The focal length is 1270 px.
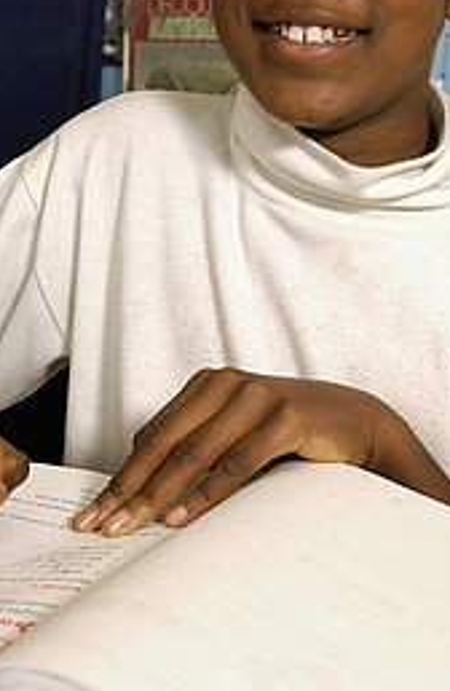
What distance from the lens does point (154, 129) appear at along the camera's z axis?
0.99 metres

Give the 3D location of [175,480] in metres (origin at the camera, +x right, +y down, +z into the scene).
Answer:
(-0.02, 0.06, 0.63)

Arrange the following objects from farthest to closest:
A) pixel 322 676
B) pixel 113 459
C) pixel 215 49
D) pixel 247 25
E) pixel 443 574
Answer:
1. pixel 215 49
2. pixel 113 459
3. pixel 247 25
4. pixel 443 574
5. pixel 322 676

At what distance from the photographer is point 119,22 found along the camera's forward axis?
5.62 ft

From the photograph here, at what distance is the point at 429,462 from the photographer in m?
0.76

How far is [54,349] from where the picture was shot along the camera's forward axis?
1020 mm

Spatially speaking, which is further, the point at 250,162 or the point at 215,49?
the point at 215,49

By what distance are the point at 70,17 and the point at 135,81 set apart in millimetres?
122

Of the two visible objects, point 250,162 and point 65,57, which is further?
point 65,57

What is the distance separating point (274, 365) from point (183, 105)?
0.24 meters

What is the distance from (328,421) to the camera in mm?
688

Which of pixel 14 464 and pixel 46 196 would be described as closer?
pixel 14 464

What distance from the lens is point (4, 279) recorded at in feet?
3.29

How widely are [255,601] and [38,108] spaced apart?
4.46ft

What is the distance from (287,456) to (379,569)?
0.18 meters

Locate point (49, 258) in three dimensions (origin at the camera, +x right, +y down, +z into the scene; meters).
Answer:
(-0.14, -0.07, 0.99)

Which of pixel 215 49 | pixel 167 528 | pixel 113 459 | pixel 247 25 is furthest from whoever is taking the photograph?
pixel 215 49

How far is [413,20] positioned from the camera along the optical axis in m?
0.82

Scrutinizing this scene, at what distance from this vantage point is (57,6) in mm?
1689

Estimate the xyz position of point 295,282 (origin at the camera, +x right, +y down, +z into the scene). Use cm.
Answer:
(5, -4, 90)

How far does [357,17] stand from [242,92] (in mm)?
159

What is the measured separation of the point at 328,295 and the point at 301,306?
2 centimetres

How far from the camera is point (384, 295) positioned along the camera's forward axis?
0.87 meters
